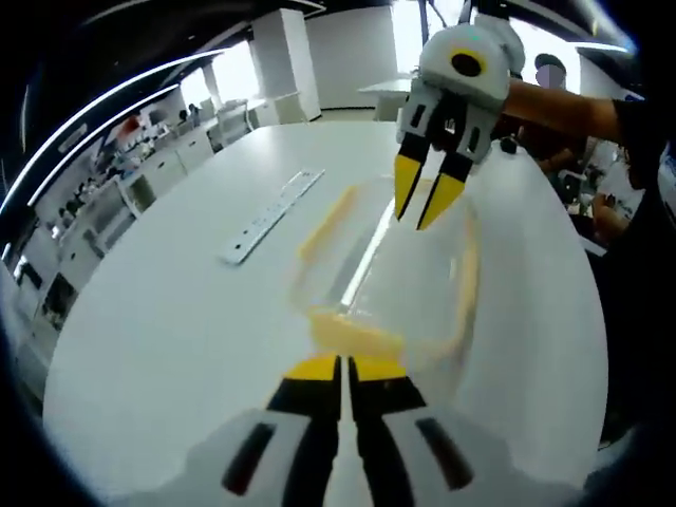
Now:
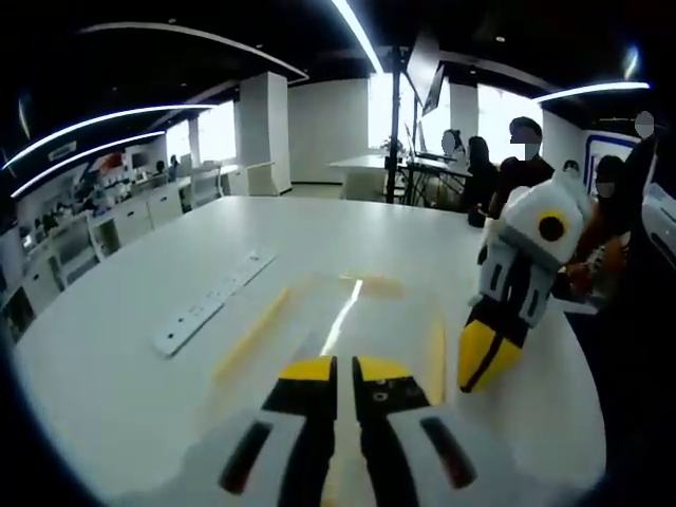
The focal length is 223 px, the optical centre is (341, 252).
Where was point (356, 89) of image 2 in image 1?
[378, 16]
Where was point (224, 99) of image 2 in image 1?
[237, 41]
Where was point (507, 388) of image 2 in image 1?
[528, 287]
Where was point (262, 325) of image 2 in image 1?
[323, 225]
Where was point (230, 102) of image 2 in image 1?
[245, 42]
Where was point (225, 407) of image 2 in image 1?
[297, 293]
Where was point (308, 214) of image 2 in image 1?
[349, 135]
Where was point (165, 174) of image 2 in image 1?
[189, 121]
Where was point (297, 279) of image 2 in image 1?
[349, 187]
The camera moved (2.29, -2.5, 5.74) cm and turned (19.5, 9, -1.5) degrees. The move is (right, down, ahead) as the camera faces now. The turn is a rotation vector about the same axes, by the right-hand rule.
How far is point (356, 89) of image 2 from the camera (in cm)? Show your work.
In image 1: (378, 16)
Lens distortion: too large to triangulate
Estimated depth ≈ 393.3 cm
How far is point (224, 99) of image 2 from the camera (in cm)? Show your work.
In image 1: (237, 41)
Lens distortion: too large to triangulate
Estimated depth ≈ 418.1 cm
